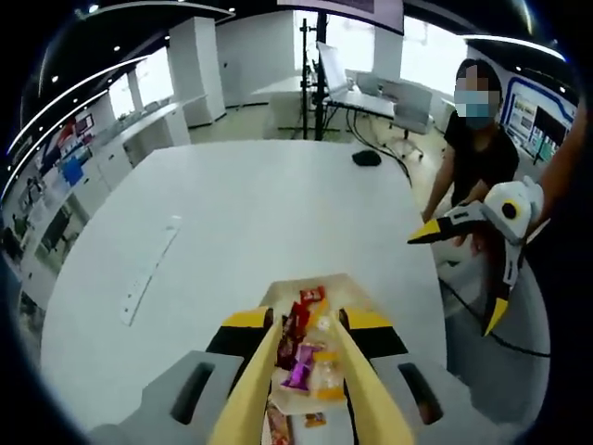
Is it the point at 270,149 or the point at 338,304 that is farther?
the point at 270,149

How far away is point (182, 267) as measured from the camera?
33.1 cm

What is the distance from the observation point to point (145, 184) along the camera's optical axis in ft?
1.833

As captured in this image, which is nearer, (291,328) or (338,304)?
(291,328)

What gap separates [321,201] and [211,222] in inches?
10.11

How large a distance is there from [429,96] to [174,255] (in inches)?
116.29

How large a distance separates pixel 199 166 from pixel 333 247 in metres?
0.544

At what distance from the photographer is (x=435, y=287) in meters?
0.289

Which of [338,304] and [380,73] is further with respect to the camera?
[380,73]

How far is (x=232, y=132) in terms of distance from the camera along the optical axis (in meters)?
2.806

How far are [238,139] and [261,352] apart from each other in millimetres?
2950

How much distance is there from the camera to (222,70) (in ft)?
10.559

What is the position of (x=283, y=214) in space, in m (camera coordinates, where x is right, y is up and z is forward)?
(-0.045, 0.022, 0.424)

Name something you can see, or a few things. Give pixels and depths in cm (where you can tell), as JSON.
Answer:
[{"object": "white table", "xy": [259, 204], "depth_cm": 44.7}, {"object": "tray", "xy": [318, 404]}, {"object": "white strip", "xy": [148, 273], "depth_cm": 31.4}]

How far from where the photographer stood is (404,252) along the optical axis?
34.7 cm

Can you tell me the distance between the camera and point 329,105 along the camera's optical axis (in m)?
0.641

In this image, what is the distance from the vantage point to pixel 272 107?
194.6cm

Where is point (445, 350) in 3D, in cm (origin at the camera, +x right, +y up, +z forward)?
(23.1, -20.7, 20.8)
